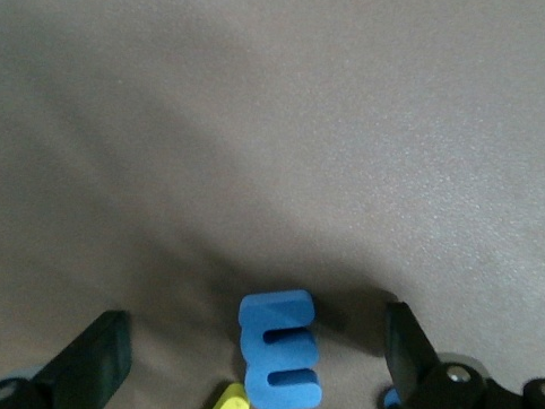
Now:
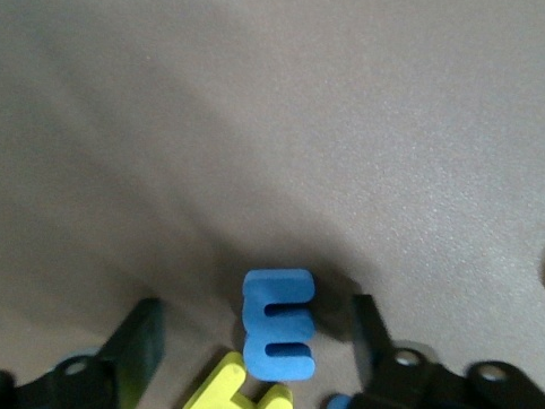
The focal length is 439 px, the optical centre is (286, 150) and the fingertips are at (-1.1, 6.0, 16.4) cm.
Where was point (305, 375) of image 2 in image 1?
[313, 403]
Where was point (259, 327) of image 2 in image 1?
[259, 355]
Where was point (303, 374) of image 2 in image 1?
[310, 402]
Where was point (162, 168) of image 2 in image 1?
[143, 195]
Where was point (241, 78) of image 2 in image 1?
[219, 95]
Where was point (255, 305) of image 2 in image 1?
[253, 332]
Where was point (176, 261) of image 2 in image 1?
[165, 289]
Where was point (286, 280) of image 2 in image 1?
[284, 304]
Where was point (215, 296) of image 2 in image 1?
[210, 326]
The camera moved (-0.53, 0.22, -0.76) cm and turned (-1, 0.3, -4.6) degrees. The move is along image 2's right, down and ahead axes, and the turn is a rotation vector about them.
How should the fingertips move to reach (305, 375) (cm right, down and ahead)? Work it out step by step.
In image 1: (313, 403)
Lens distortion: small
Corrected for the turn = (313, 403) rotated by (1, -0.3, 4.6) degrees = (291, 394)
Shift in y = 394 - 375 = 19 px
Pixels from centre = 394 - 150 = 244 px
Depth = (focal length × move down - pixels from centre × move ahead) / shift = (439 × 0.22 - 244 × (-0.76)) / 19 = (96.58 - (-185.44)) / 19 = 282.02 / 19 = 14.8 cm
Right of the camera = (x - centre x) × depth / focal length = (305 - 286) × 14.8 / 439 = 0.6 cm
Down from the camera = (y - centre y) × depth / focal length = (375 - 150) × 14.8 / 439 = 7.6 cm
Offset = (right, down, depth) - fingertips = (0.6, 7.6, 14.8) - (-1.1, 6.0, 16.4) = (1.7, 1.6, -1.6) cm
Between the fingers? maybe
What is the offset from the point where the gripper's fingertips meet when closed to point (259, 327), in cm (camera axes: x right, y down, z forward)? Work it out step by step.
In image 1: (259, 355)
Lens distortion: small
Corrected for the turn = (259, 355) rotated by (1, -0.3, 4.6) degrees = (241, 343)
Shift in x = 241 - 259 = -18 px
Pixels from centre = 241 - 286 = -45 px
Depth = (focal length × move right - pixels from centre × move ahead) / shift = (439 × (-0.53) - (-45) × (-0.76)) / (-18) = (-232.67 - 34.2) / (-18) = -266.87 / (-18) = 14.8 cm
Right of the camera = (x - centre x) × depth / focal length = (259 - 286) × 14.8 / 439 = -0.9 cm
Down from the camera = (y - centre y) × depth / focal length = (327 - 150) × 14.8 / 439 = 6.0 cm
Offset = (right, down, depth) - fingertips = (-0.9, 6.0, 14.8) - (-1.1, 6.0, 16.4) = (0.2, 0.0, -1.6) cm
Between the fingers? yes
